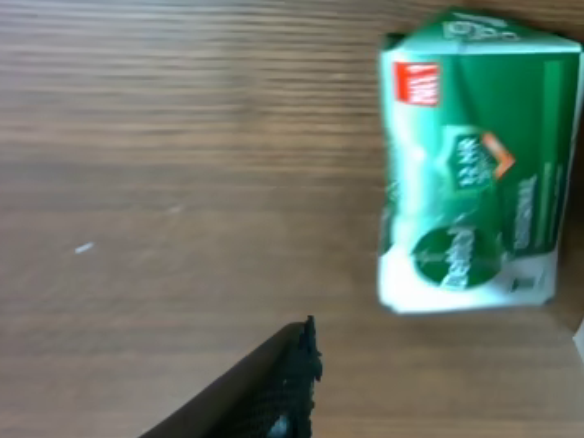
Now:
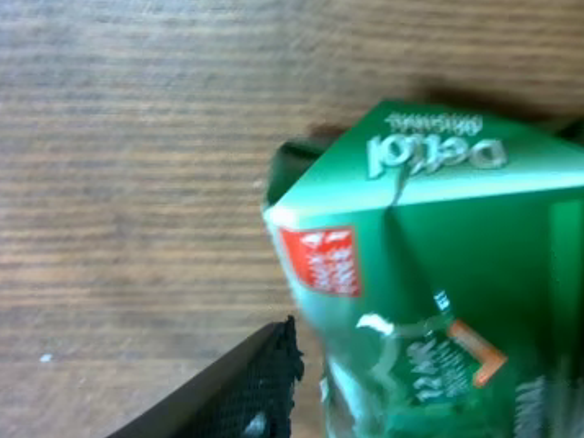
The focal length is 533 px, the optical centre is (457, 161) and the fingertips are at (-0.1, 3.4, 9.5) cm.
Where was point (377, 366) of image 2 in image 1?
[438, 158]
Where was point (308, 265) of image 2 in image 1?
[408, 85]
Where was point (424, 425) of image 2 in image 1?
[461, 206]
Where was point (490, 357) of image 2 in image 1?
[505, 158]
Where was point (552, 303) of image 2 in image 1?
[542, 126]
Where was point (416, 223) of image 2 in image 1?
[469, 66]
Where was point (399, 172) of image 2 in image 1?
[462, 39]
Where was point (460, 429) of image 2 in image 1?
[482, 211]
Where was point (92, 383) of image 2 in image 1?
[207, 230]
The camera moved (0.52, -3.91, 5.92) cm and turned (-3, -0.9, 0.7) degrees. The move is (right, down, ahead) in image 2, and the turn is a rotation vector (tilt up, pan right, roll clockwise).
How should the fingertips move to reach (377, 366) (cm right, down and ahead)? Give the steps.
In image 1: (438, 158)
Lens distortion: small
Without the rotation = (438, 158) rotated by (3, 0.9, -0.7) degrees = (446, 130)
Parallax in y = 130 − 366 = -236 px
Pixels from centre = 130 − 161 = -31 px
Depth = (focal length × move down − pixels from centre × move ahead) ÷ parallax = (533 × (-3.91) − (-31) × 5.92) ÷ (-236) = (-2084.03 − (-183.52)) ÷ (-236) = -1900.51 ÷ (-236) = 8.1 cm
Right of the camera = (x − centre x) × depth ÷ focal length = (377 − 457) × 8.1 ÷ 533 = -1.2 cm
Down from the camera = (y − centre y) × depth ÷ focal length = (366 − 161) × 8.1 ÷ 533 = 3.1 cm
From the fingertips = (right, down, depth) − fingertips = (-1.2, 3.1, 8.1) − (-0.1, 3.4, 9.5) = (-1.1, -0.3, -1.4) cm
Between the fingers? yes
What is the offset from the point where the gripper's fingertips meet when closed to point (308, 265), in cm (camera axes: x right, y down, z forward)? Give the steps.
In image 1: (408, 85)
Lens distortion: small
Without the rotation = (408, 85) rotated by (3, 0.9, -0.7) degrees = (415, 57)
Parallax in y = 57 − 265 = -208 px
Pixels from centre = 57 − 161 = -104 px
Depth = (focal length × move down − pixels from centre × move ahead) ÷ parallax = (533 × (-3.91) − (-104) × 5.92) ÷ (-208) = (-2084.03 − (-615.68)) ÷ (-208) = -1468.35 ÷ (-208) = 7.1 cm
Right of the camera = (x − centre x) × depth ÷ focal length = (308 − 457) × 7.1 ÷ 533 = -2.0 cm
Down from the camera = (y − centre y) × depth ÷ focal length = (265 − 161) × 7.1 ÷ 533 = 1.4 cm
From the fingertips = (right, down, depth) − fingertips = (-2.0, 1.4, 7.1) − (-0.1, 3.4, 9.5) = (-1.9, -2.0, -2.4) cm
Between the fingers? no
